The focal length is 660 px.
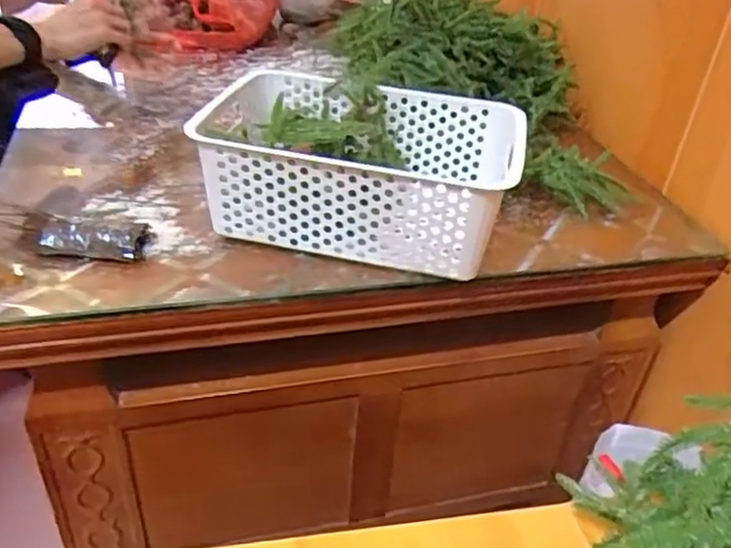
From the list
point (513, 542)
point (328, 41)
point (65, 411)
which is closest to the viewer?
point (513, 542)

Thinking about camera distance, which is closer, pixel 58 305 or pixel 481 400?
pixel 58 305

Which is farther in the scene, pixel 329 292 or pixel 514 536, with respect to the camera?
pixel 329 292

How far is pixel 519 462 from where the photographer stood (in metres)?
0.88

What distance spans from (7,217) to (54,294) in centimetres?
11.2

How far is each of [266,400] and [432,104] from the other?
378 mm

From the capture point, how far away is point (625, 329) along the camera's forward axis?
80.7cm

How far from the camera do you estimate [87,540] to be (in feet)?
2.65

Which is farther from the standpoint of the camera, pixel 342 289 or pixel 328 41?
pixel 328 41

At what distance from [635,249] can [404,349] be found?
27.9 cm

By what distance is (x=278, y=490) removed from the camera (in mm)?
848

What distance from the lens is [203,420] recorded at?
72.4 centimetres

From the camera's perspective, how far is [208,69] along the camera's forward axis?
3.783ft

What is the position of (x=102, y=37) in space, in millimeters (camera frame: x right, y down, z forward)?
(-335, -301, 844)

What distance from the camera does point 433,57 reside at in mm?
920

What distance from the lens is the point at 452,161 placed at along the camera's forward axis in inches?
30.68

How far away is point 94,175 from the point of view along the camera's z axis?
86.6 cm

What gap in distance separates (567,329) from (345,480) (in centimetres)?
34.8

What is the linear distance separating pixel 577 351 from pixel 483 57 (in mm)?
447

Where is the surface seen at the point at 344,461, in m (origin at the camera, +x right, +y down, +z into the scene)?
(-0.027, 0.240, 0.849)

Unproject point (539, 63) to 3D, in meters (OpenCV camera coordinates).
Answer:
(0.261, -0.317, 0.996)

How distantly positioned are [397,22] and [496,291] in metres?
0.49

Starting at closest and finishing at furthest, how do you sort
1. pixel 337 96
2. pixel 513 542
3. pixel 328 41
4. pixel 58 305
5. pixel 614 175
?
pixel 513 542, pixel 58 305, pixel 337 96, pixel 614 175, pixel 328 41
